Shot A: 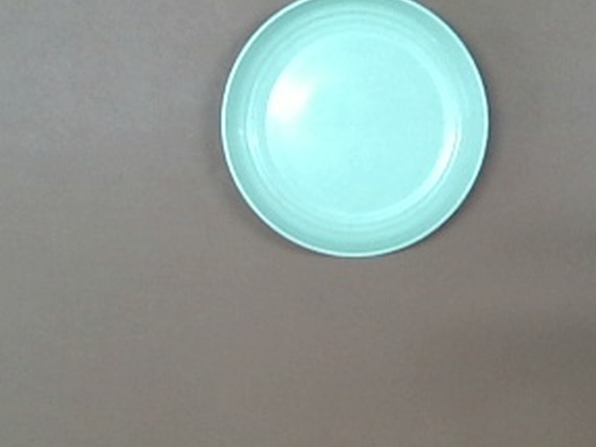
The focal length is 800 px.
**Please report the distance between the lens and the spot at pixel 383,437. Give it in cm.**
Roughly 65.3 centimeters.

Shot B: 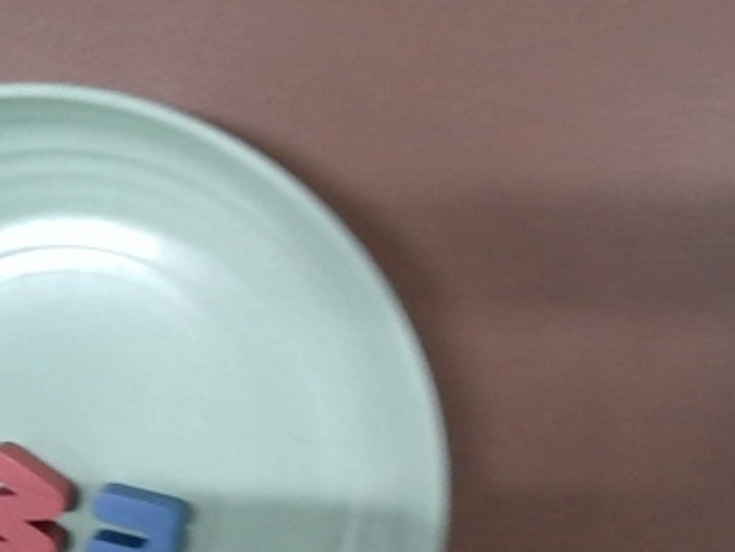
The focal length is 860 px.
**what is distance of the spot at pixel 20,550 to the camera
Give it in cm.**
Roughly 22.5 centimeters.

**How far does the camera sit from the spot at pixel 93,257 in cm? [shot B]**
Roughly 22.3 centimeters.

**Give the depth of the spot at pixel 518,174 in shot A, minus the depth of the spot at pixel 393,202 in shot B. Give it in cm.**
39.3 centimeters.

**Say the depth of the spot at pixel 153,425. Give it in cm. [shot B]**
Roughly 22.8 centimeters.

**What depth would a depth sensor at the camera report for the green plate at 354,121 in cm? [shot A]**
Roughly 62.0 centimeters.

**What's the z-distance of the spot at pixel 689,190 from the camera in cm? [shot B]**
Roughly 22.9 centimeters.

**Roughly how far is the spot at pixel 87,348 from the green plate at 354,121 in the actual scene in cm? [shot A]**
Roughly 28.3 centimeters.

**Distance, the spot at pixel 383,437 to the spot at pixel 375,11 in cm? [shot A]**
Roughly 33.9 centimeters.

